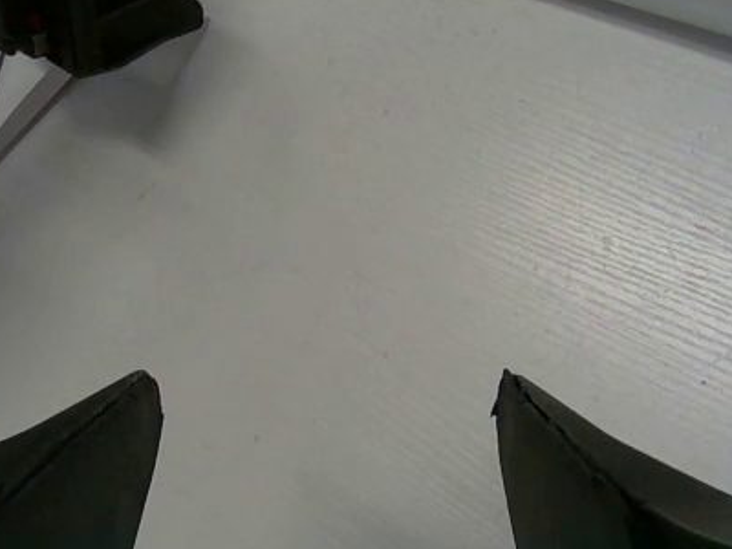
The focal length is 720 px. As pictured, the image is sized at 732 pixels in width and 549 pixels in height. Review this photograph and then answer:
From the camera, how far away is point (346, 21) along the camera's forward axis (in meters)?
0.35

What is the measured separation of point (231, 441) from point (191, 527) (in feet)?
0.15

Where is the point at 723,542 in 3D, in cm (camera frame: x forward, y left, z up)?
(6.4, -3.3, -2.5)

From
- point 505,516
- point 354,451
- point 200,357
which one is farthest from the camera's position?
point 200,357

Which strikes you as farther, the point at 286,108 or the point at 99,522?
the point at 286,108

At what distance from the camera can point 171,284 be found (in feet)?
1.18

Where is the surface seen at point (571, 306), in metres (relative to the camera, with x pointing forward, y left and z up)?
(0.280, -0.080, -0.013)

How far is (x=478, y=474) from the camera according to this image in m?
0.28

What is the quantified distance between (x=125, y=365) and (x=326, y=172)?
0.463 ft

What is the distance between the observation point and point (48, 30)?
1.047 feet

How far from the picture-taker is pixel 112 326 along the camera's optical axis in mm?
368

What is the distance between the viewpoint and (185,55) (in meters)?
0.39

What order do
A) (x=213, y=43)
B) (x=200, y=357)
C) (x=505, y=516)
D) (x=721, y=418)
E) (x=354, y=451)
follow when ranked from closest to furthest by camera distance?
(x=721, y=418) < (x=505, y=516) < (x=354, y=451) < (x=200, y=357) < (x=213, y=43)

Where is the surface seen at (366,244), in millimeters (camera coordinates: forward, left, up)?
(320, 0, 13)

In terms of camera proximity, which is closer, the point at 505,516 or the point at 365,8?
the point at 505,516

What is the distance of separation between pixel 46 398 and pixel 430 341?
215 mm

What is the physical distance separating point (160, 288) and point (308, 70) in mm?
130

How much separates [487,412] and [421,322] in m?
0.05

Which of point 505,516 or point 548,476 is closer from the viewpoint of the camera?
point 548,476

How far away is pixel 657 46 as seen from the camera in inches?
11.33

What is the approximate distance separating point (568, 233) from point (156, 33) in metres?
0.22

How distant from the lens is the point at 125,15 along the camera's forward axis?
0.34 meters

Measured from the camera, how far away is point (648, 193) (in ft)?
0.91
